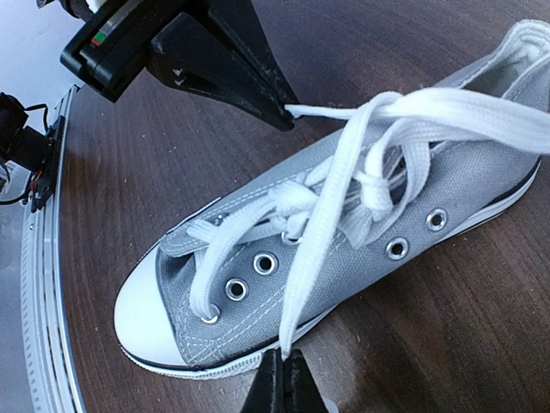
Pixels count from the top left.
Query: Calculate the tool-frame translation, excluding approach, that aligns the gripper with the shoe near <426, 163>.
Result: 4.3 cm right; 6.6 cm up
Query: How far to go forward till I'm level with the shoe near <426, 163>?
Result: 1.7 cm
